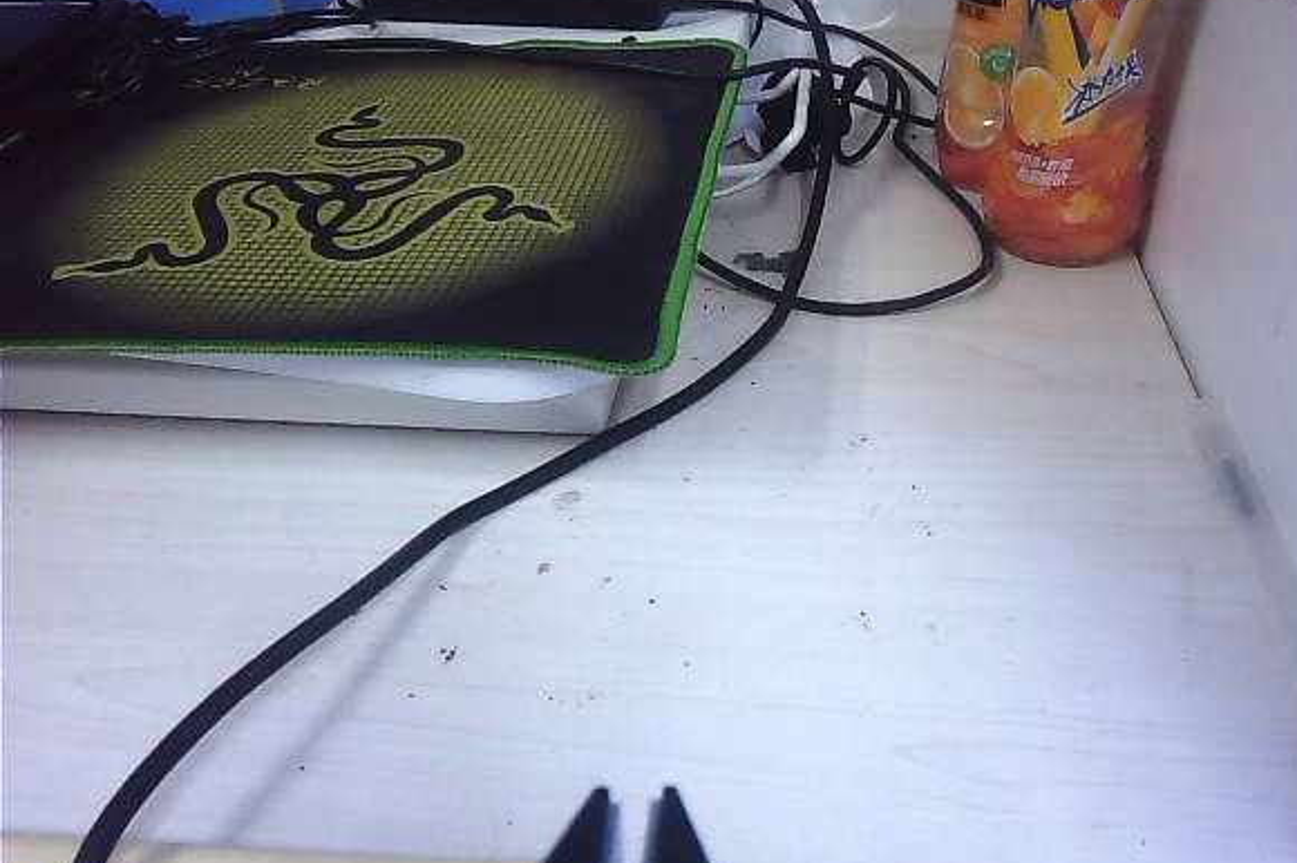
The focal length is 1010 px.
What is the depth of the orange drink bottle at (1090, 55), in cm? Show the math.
Actual size ≈ 6.4 cm
Endpoints: (1018, 46), (1180, 67)
Size in the image = √((1180 - 1018)² + (67 - 46)²) = 163 px
Depth = focal length · actual size / size in the image = 1010 · 6.4 / 163 = 39.7 cm
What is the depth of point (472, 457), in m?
0.34
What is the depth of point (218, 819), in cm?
23.6
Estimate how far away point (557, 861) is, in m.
0.08
